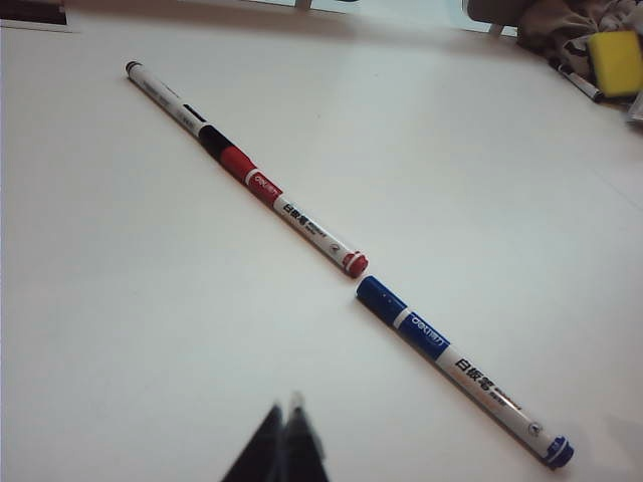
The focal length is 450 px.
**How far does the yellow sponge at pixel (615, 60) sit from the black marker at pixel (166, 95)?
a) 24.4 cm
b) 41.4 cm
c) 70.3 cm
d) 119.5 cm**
c) 70.3 cm

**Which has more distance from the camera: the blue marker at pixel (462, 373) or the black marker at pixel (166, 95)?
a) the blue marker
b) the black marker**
b) the black marker

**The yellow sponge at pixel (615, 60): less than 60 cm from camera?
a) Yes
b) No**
b) No

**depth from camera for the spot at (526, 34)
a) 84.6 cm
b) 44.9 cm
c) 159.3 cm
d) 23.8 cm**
a) 84.6 cm

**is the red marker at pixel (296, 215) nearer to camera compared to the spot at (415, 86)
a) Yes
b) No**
a) Yes

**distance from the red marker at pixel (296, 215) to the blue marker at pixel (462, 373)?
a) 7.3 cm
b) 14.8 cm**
b) 14.8 cm

